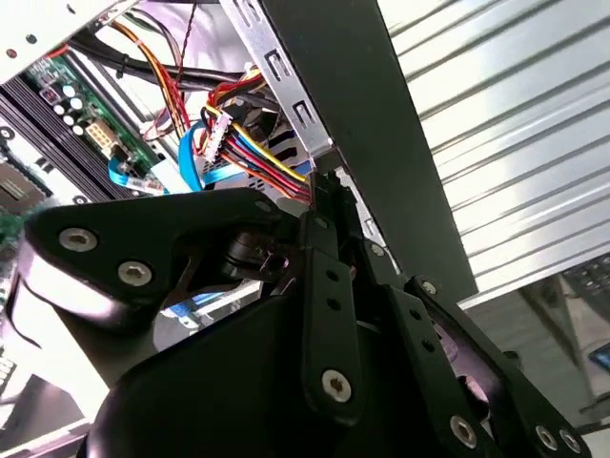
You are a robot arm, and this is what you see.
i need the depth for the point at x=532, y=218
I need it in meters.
0.433 meters.
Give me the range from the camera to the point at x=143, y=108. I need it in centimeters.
Approximately 30.8 centimeters.
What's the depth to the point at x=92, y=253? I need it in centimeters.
Depth: 6.9 centimeters.
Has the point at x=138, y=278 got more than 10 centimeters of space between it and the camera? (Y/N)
N
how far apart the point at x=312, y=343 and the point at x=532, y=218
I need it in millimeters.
449 millimeters
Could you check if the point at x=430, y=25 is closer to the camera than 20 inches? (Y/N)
Y
